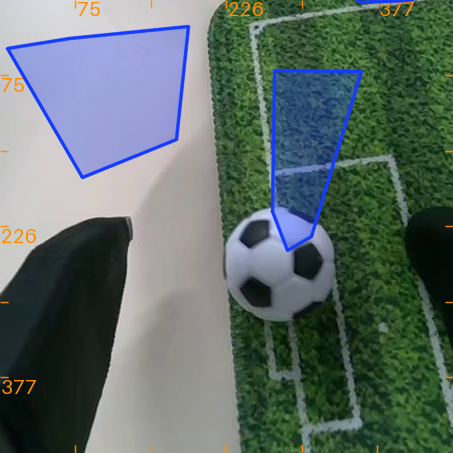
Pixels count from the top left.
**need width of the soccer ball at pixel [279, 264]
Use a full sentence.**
The true width of the soccer ball at pixel [279, 264] is 23 mm.

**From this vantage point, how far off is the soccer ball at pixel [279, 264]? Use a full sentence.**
The estimated depth of the soccer ball at pixel [279, 264] from the camera is 92 mm.

